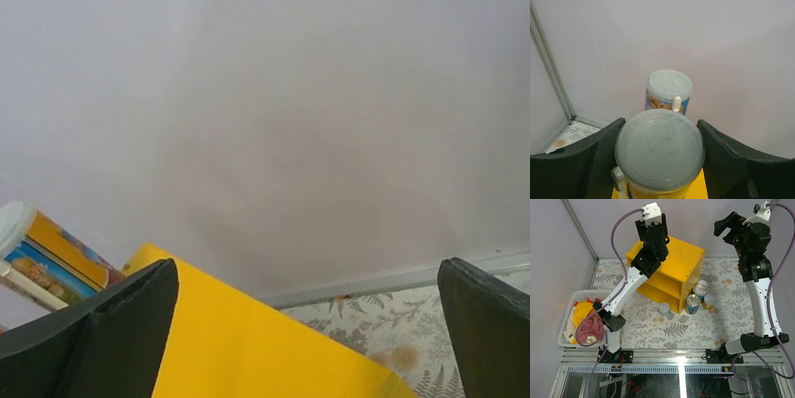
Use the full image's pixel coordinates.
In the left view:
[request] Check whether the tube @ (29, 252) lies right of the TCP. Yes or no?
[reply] No.
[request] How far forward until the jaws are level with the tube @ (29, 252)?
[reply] 5.0 inches.
